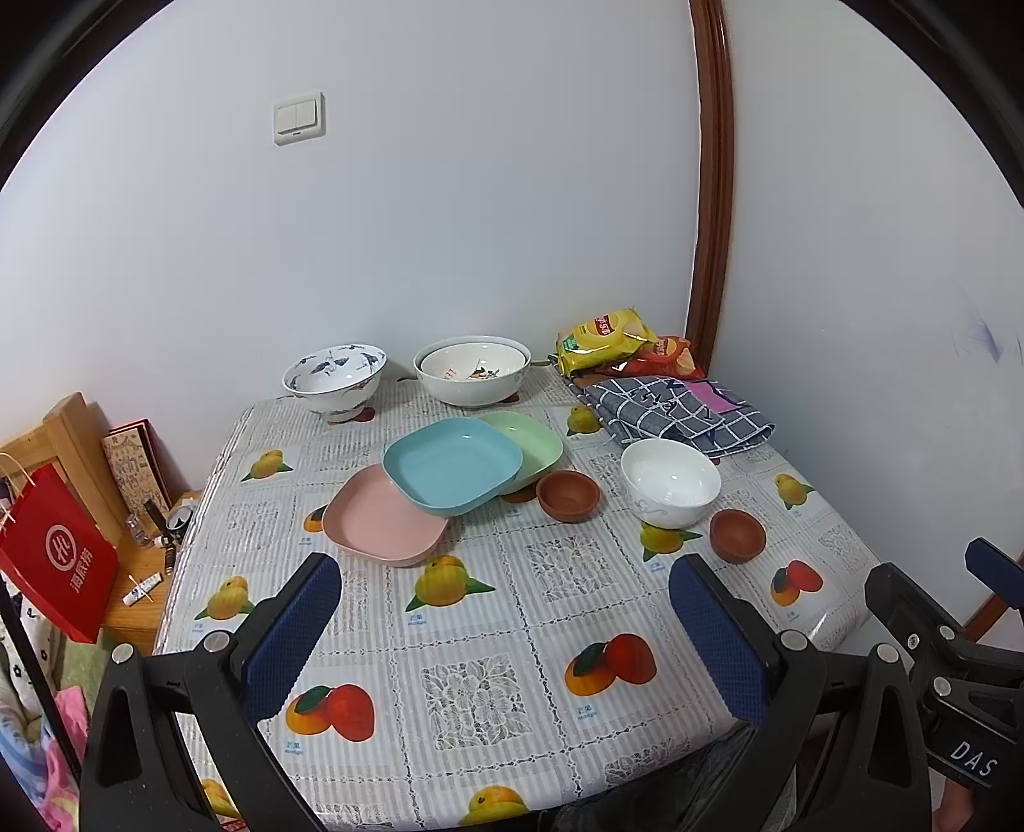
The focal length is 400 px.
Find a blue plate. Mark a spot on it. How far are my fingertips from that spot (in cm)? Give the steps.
Where the fingertips would meet: at (505, 547), depth ≈ 13.1 cm
Blue plate: at (449, 466), depth ≈ 46.0 cm
Forward = object depth − fingertip depth = 46.0 − 13.1 = 32.9 cm
Right of the fingertips ≈ -6.6 cm
Down from the fingertips ≈ -1.0 cm
Distance = √(forward² + right² + down²) = √(32.9² + (-6.6)² + (-1.0)²) = 33.6 cm
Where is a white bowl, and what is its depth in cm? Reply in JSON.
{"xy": [673, 484], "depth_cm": 45.9}
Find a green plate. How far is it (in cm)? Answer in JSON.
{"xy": [538, 443], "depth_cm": 54.4}
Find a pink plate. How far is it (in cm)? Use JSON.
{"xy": [368, 518], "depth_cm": 43.2}
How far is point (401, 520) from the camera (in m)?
0.428
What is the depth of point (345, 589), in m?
0.358
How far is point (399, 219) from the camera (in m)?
0.578
